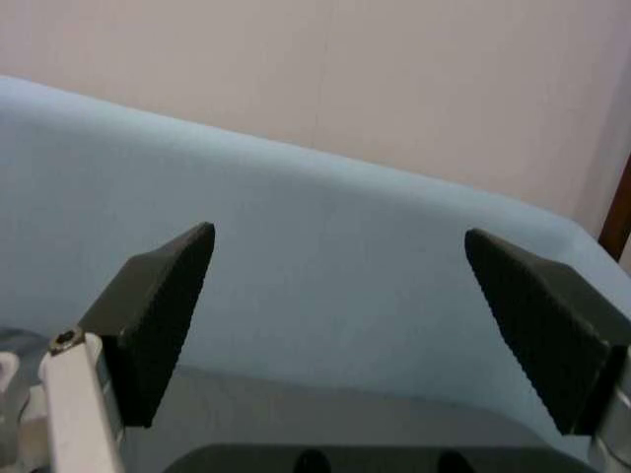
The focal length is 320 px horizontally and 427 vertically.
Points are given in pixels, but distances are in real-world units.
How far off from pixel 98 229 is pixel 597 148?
67.1 centimetres

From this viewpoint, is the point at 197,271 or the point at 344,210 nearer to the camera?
the point at 197,271

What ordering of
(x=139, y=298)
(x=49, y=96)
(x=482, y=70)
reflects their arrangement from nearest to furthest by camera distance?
(x=139, y=298)
(x=49, y=96)
(x=482, y=70)

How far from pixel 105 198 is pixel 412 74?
39.2cm

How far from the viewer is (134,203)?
1.065ft

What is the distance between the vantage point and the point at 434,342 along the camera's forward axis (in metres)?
0.38

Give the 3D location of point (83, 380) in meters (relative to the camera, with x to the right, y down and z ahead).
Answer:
(-0.046, 0.021, 0.063)

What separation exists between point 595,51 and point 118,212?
63.2 centimetres

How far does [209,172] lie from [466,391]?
36.5 cm

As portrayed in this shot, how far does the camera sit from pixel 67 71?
0.41 meters

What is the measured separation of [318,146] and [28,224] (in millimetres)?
336

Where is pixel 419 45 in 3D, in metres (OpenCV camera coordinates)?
(0.145, -0.196, 0.428)

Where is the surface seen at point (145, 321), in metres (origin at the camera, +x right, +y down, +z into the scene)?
(-0.040, 0.015, 0.075)

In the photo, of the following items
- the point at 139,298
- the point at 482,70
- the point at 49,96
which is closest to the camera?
the point at 139,298

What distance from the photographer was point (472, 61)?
0.44 meters

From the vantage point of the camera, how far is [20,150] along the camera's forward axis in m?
0.31

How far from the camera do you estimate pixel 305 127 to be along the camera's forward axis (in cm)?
44.2

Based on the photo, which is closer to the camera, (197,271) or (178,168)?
(197,271)

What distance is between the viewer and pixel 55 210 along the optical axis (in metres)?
0.32

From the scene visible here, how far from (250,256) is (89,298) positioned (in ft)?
0.60

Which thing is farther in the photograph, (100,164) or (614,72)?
(614,72)

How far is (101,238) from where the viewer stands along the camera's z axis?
330mm

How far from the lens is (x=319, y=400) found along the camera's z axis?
0.38 meters
